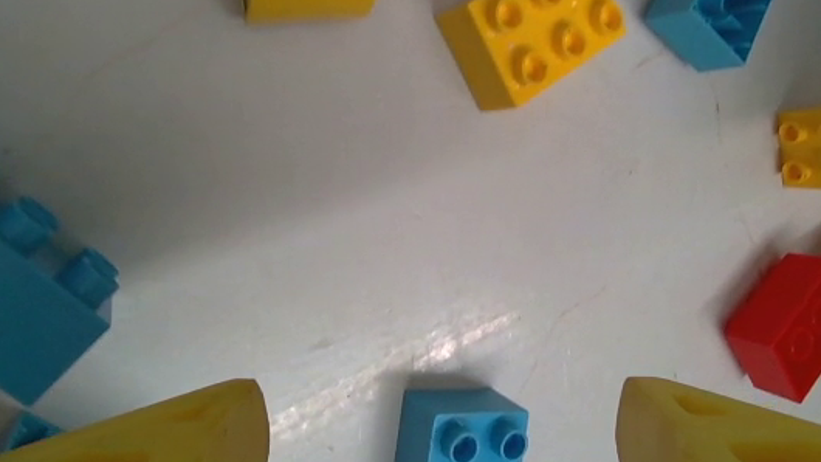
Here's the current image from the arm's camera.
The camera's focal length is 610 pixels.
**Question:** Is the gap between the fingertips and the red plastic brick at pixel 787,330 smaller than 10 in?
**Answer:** Yes

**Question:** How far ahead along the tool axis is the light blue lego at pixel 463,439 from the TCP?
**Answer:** 0.049 m

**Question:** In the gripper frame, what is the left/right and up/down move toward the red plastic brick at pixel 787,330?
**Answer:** Right 0.130 m, down 0.074 m

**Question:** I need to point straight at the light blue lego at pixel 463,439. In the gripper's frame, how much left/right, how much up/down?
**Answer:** Right 0.007 m, down 0.061 m

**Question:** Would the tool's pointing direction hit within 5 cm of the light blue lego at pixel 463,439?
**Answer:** No

